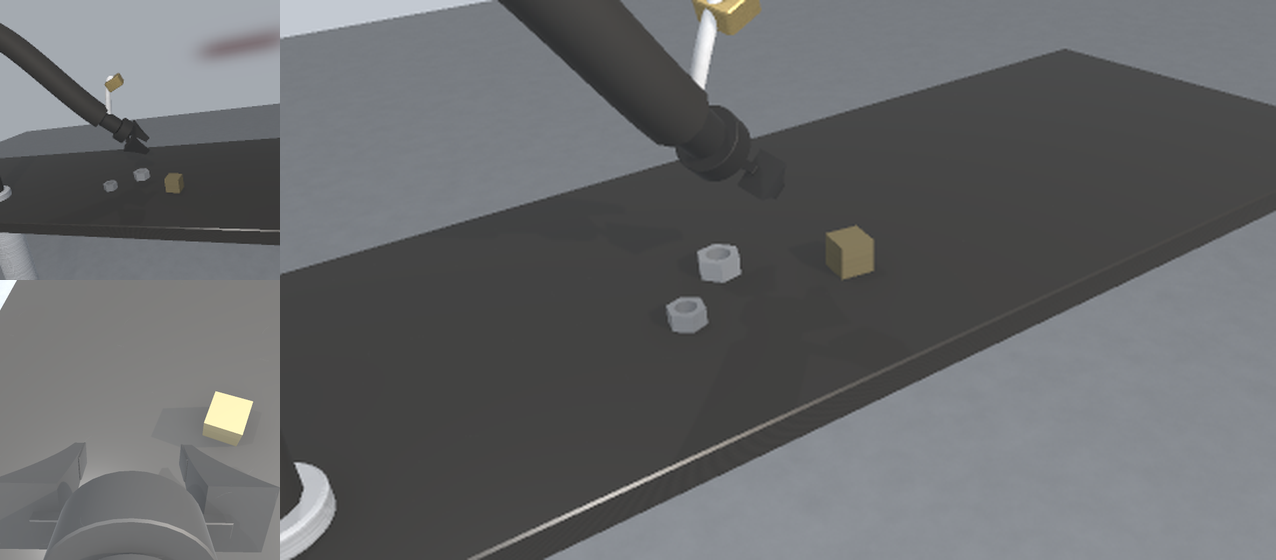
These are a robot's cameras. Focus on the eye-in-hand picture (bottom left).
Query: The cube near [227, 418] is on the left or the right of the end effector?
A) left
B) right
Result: B
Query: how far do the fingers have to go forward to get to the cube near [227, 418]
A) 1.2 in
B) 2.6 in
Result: B
